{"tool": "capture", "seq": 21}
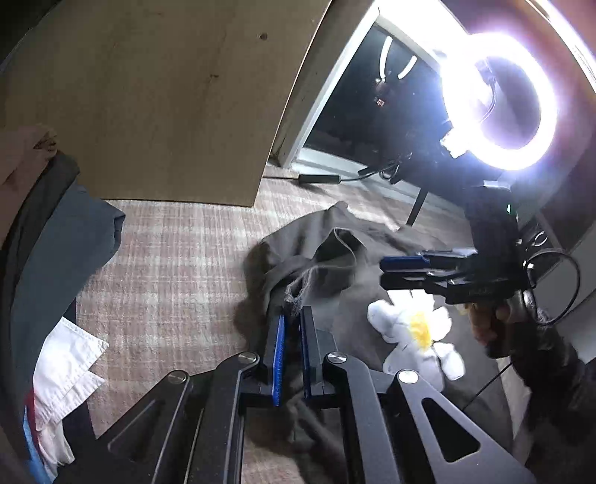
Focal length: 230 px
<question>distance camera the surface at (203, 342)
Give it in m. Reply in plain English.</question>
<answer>It's about 0.171 meters away.</answer>
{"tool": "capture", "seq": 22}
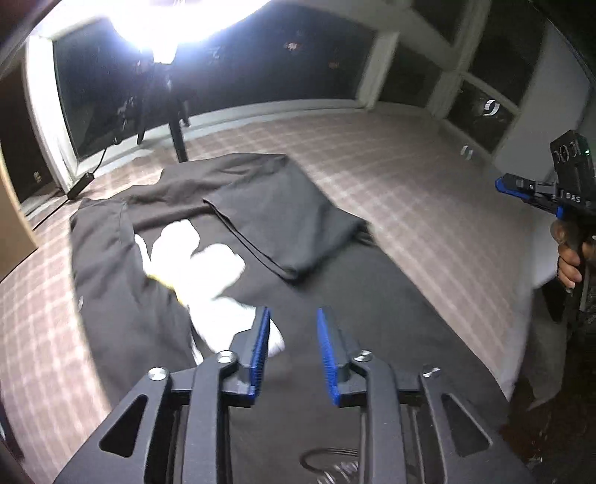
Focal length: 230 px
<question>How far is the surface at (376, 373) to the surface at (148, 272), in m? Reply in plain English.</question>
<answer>About 0.216 meters apart.</answer>
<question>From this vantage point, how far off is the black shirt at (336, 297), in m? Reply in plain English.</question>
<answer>0.208 meters.</answer>
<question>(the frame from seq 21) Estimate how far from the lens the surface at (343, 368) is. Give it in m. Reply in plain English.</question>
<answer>Maybe 0.070 meters.</answer>
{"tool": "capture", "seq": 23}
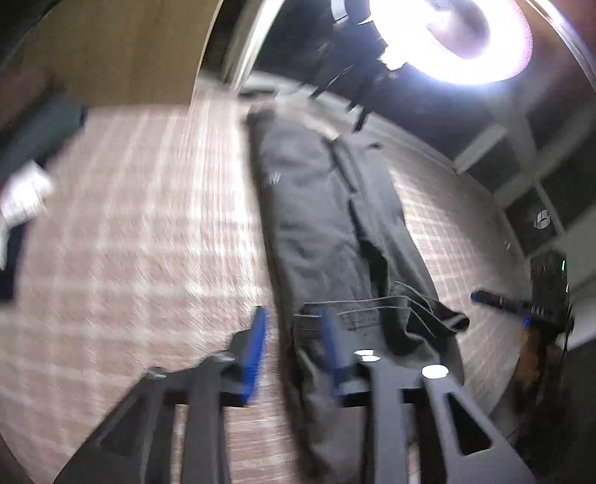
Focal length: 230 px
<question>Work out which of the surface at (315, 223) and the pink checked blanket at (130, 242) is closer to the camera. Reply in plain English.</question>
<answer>It's the pink checked blanket at (130, 242).</answer>
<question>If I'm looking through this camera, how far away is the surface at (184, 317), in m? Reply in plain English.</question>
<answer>The surface at (184, 317) sits about 0.163 meters away.</answer>
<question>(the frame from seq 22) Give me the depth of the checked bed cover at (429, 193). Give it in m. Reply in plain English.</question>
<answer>0.422 meters or so.</answer>
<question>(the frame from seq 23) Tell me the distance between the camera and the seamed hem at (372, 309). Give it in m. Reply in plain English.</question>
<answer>I'd say 0.220 meters.</answer>
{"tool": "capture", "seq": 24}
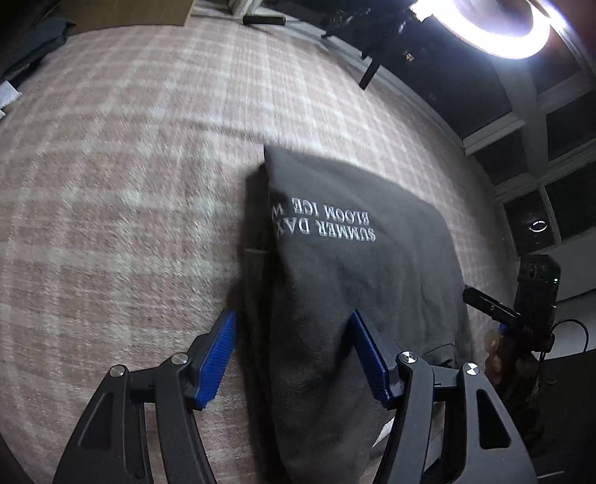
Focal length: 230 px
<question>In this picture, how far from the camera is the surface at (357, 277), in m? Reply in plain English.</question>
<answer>That's 0.119 meters.</answer>
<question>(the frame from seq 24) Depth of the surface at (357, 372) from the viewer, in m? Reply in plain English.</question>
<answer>Somewhere near 0.106 meters.</answer>
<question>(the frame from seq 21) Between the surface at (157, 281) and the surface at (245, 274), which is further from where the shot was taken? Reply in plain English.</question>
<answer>The surface at (245, 274) lies farther out.</answer>
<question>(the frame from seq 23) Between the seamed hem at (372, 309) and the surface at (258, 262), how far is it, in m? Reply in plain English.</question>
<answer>Close to 0.124 meters.</answer>
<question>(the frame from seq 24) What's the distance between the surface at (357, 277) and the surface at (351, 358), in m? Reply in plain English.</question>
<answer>About 0.043 meters, straight-line.</answer>
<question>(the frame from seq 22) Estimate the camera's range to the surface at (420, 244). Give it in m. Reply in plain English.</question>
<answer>Depth: 0.330 meters.</answer>
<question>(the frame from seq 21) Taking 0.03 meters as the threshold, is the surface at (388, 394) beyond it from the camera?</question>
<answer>yes</answer>
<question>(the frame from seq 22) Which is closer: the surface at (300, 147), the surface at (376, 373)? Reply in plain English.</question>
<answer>The closer one is the surface at (376, 373).</answer>
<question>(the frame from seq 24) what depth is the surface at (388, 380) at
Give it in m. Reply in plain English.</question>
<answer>Somewhere near 0.068 meters.</answer>
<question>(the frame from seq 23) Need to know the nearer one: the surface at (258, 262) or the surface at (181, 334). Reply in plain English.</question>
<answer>It's the surface at (181, 334).</answer>
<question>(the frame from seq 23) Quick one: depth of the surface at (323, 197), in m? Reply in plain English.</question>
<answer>Its depth is about 0.259 meters.</answer>
